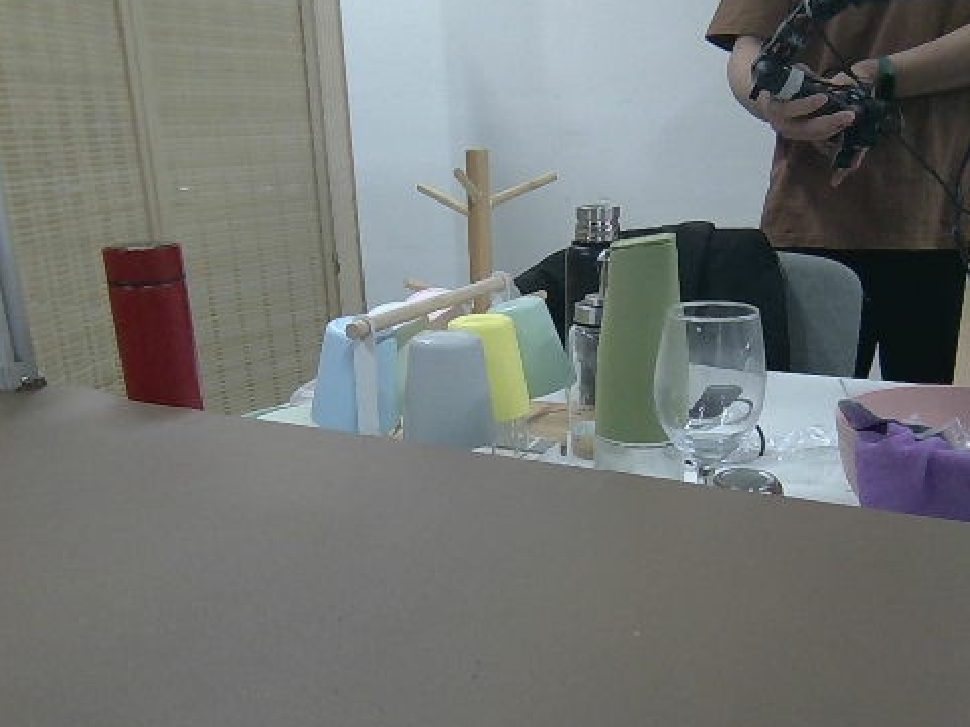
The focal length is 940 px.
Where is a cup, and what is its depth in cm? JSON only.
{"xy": [448, 399], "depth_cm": 72.1}
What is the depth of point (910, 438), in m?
0.65
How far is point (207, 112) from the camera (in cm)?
166.5
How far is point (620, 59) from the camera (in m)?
2.38
